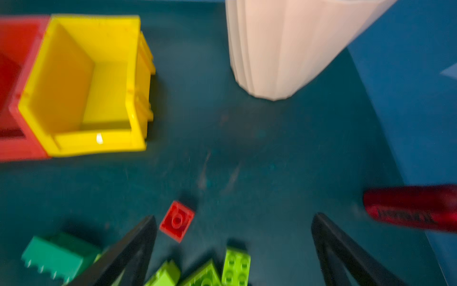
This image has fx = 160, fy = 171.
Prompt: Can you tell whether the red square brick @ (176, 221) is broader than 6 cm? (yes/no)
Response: no

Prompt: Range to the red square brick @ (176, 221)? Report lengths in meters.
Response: around 0.215 m

